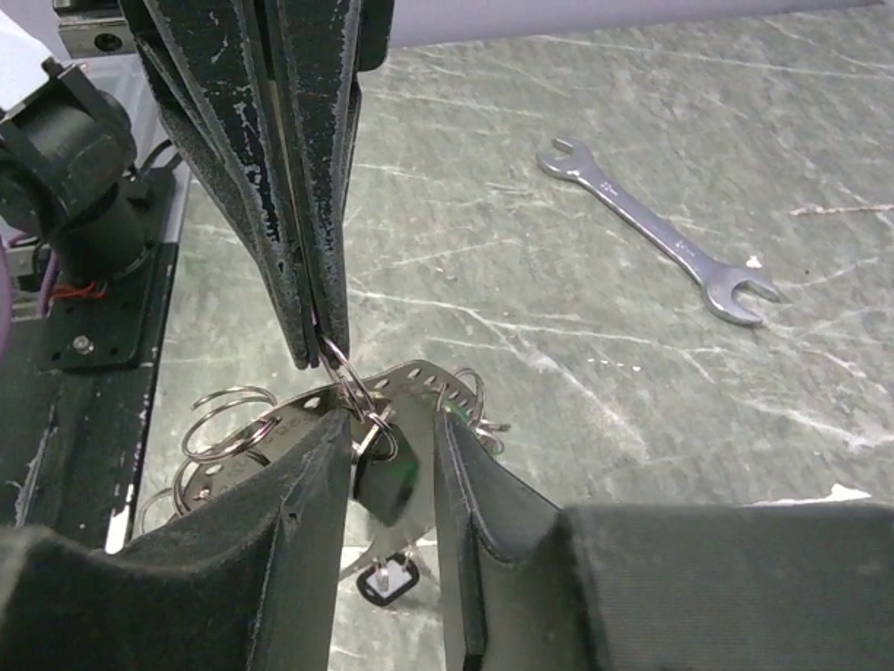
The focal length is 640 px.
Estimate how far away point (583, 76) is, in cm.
60.2
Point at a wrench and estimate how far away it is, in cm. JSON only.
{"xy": [722, 278], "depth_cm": 45.1}
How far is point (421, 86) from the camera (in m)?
0.605
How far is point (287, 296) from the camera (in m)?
0.129
